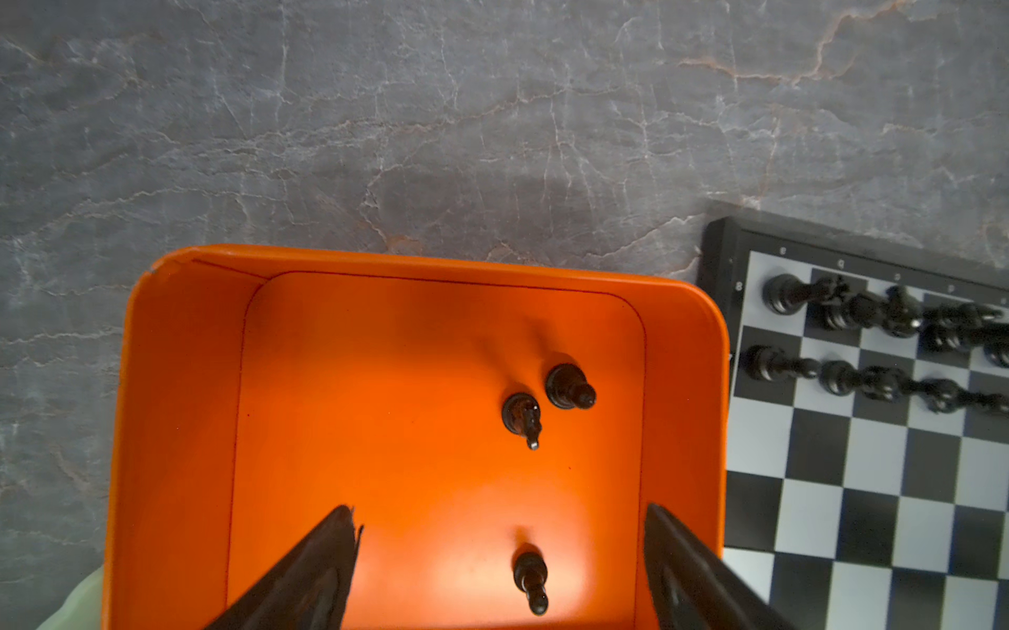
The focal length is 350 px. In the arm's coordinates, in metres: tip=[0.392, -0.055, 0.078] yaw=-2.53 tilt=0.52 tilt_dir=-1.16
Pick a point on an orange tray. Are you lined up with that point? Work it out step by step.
Orange tray: pixel (320, 377)
Where the gripper would land: (480, 445)
Gap right in the picture ~ -0.071 m
Gap up in the picture ~ 0.030 m
Picture right, in the arm's axes = (cos(yaw), sin(yaw)) = (cos(-2.53), sin(-2.53)) = (-0.819, -0.574)
Picture up, in the arm's axes = (-sin(yaw), cos(yaw)) = (0.574, -0.819)
Move = gap right * picture right + gap up * picture up = -0.071 * (-0.819, -0.574) + 0.030 * (0.574, -0.819) = (0.075, 0.016) m
New position = tip + move = (0.392, -0.055) + (0.075, 0.016) = (0.467, -0.039) m
Distance to move = sqrt(0.075**2 + 0.016**2) = 0.077 m
Lined up (within 0.02 m)? 0.077 >= 0.02, so no
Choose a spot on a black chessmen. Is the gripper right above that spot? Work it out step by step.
Black chessmen: pixel (769, 364)
Where the gripper would land: (480, 445)
Gap right in the picture ~ 0.129 m
Gap up in the picture ~ 0.034 m
Picture right, in the arm's axes = (cos(yaw), sin(yaw)) = (cos(-2.53), sin(-2.53)) = (-0.819, -0.574)
Picture up, in the arm's axes = (-sin(yaw), cos(yaw)) = (0.574, -0.819)
Move = gap right * picture right + gap up * picture up = 0.129 * (-0.819, -0.574) + 0.034 * (0.574, -0.819) = (-0.086, -0.102) m
New position = tip + move = (0.392, -0.055) + (-0.086, -0.102) = (0.306, -0.157) m
Distance to move = sqrt((-0.086)**2 + (-0.102)**2) = 0.133 m
Lined up (within 0.02 m)? 0.133 >= 0.02, so no
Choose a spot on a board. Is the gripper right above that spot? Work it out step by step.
Board: pixel (867, 489)
Where the gripper would land: (480, 445)
Gap right in the picture ~ 0.186 m
Gap up in the picture ~ -0.023 m
Picture right, in the arm's axes = (cos(yaw), sin(yaw)) = (cos(-2.53), sin(-2.53)) = (-0.819, -0.574)
Picture up, in the arm's axes = (-sin(yaw), cos(yaw)) = (0.574, -0.819)
Move = gap right * picture right + gap up * picture up = 0.186 * (-0.819, -0.574) + (-0.023) * (0.574, -0.819) = (-0.166, -0.088) m
New position = tip + move = (0.392, -0.055) + (-0.166, -0.088) = (0.226, -0.143) m
Distance to move = sqrt((-0.166)**2 + (-0.088)**2) = 0.188 m
Lined up (within 0.02 m)? 0.188 >= 0.02, so no
